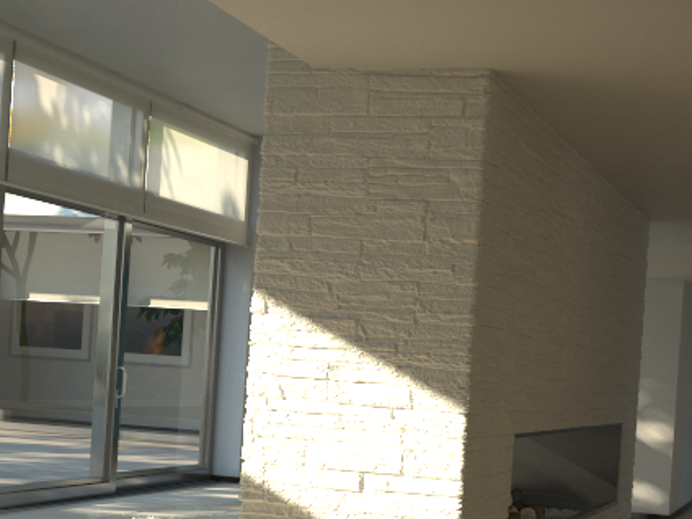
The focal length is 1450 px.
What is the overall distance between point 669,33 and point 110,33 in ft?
19.8

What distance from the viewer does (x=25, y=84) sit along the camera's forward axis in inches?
369

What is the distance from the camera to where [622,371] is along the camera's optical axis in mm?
7060

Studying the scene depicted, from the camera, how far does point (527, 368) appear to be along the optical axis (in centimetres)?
492

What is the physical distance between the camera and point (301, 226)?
436 centimetres

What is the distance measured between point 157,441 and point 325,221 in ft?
25.5

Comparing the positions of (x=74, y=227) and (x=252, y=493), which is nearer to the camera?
(x=252, y=493)

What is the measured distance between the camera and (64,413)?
10230 millimetres

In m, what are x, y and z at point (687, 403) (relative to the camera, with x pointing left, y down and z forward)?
(-2.97, 1.25, 12.41)

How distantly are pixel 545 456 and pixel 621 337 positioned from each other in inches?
30.7

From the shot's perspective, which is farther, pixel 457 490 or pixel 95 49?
pixel 95 49

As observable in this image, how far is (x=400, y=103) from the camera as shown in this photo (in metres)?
4.30

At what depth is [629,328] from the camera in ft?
23.5

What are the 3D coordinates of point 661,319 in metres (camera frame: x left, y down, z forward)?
(-2.55, 0.48, 11.58)

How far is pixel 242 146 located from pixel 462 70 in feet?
27.9

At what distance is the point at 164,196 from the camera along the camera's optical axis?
11.3 meters

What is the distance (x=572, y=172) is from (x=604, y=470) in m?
2.21

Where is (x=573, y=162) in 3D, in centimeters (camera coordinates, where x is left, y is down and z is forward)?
(-87, -37, 553)

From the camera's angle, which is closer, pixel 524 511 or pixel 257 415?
pixel 257 415

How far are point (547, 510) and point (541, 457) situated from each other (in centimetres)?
30

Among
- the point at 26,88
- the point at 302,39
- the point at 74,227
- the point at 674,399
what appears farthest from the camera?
the point at 674,399

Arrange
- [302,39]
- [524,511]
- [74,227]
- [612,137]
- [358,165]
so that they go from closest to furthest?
[302,39] < [358,165] < [612,137] < [524,511] < [74,227]

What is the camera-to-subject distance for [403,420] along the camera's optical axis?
13.8 ft
